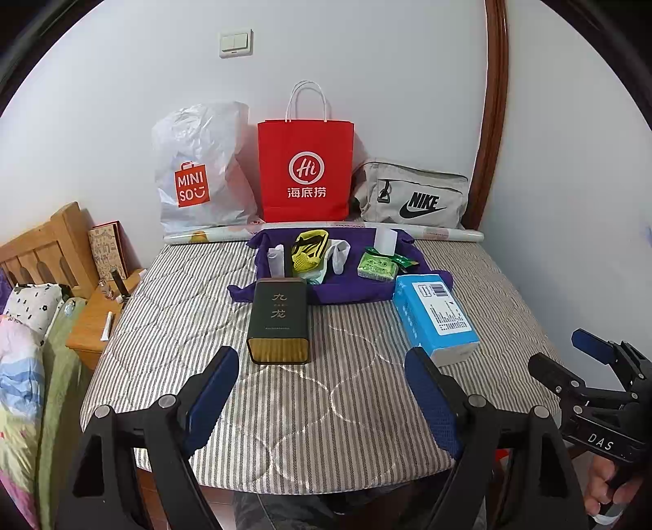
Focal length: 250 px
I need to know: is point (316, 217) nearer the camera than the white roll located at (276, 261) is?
no

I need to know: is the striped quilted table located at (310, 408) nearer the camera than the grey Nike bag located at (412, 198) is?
yes

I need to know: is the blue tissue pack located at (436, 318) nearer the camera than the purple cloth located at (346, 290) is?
yes

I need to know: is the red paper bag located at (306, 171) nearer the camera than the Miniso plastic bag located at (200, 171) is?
no

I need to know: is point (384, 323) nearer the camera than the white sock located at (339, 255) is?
yes

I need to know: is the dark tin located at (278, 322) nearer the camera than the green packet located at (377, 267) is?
yes

